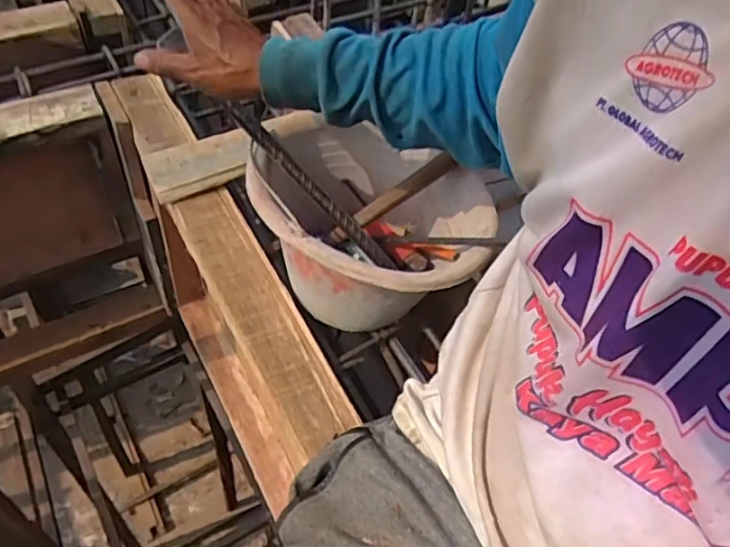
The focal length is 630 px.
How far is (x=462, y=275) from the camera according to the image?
0.612 metres

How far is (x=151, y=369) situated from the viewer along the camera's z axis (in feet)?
8.237

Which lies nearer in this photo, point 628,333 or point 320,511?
point 628,333

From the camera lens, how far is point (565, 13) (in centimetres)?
28.3

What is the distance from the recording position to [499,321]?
0.443 m

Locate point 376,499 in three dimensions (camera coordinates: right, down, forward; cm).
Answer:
(0.9, 17.4, 48.1)

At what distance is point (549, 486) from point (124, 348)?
7.528 feet

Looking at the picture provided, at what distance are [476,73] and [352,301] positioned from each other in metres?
0.281

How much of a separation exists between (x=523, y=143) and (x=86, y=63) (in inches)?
36.16

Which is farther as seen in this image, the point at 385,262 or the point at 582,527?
the point at 385,262

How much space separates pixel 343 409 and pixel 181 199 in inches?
13.67

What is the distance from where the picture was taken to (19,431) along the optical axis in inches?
86.20

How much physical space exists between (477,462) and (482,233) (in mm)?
290

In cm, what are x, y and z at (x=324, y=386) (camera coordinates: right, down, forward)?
(-4.3, 12.0, 66.2)

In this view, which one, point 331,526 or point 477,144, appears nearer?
point 331,526

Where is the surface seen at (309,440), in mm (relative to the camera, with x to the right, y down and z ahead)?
(-55, 167, 625)

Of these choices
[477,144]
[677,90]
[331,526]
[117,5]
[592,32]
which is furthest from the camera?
[117,5]

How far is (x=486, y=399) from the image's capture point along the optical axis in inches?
17.08

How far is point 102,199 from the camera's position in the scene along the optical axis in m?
1.015

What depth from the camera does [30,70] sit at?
100.0 centimetres

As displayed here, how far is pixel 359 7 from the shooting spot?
1178 mm

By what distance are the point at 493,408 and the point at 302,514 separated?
0.177 metres

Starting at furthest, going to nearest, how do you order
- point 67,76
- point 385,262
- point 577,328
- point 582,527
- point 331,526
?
point 67,76 > point 385,262 > point 331,526 > point 582,527 > point 577,328
